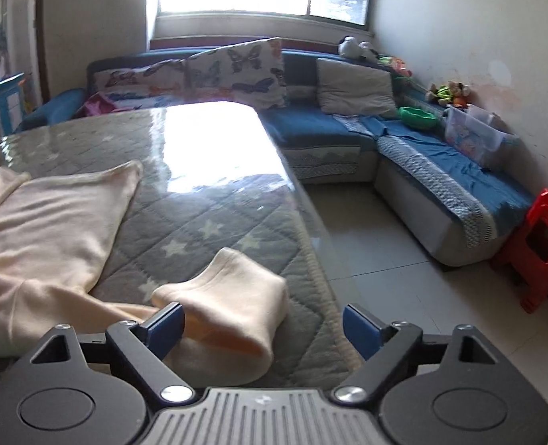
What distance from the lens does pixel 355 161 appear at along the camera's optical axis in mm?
1570

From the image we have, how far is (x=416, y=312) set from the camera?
1026 millimetres

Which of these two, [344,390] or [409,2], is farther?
[409,2]

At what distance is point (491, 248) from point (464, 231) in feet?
0.978

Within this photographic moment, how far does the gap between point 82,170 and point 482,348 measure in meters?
0.439

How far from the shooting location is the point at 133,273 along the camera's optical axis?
0.697ft

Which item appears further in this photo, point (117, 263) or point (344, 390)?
point (117, 263)

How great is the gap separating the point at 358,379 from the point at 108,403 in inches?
2.24

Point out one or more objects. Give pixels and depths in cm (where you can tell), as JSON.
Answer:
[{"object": "blue corner sofa", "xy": [342, 131], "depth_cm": 152.8}, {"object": "clear plastic box", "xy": [474, 134]}, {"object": "red stool", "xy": [547, 239]}]

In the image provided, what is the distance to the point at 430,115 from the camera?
5.563 ft

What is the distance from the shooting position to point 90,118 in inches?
20.88

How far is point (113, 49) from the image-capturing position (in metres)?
1.540

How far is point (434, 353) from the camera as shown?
0.078m

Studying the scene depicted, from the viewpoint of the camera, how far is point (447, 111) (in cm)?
156.5

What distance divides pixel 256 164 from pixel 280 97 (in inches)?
63.13

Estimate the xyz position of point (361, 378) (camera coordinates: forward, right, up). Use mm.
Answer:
(61, 21, -37)

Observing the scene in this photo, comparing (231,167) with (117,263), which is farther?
(231,167)

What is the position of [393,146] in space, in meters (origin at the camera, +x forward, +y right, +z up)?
(1.451, 0.634, 0.406)
